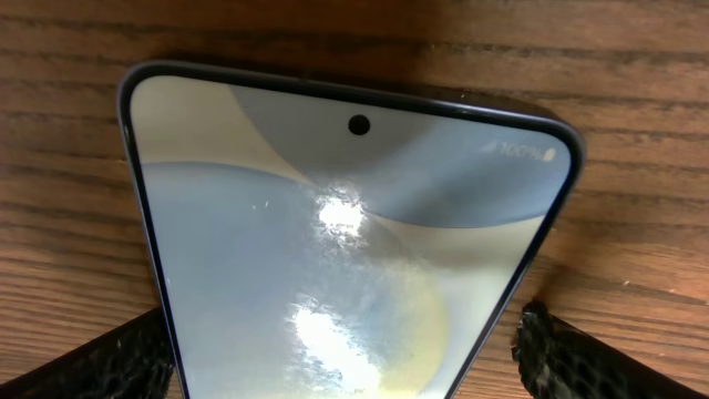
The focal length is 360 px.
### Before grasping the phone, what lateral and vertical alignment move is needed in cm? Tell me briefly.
The move is 0.0 centimetres left and 4.0 centimetres up.

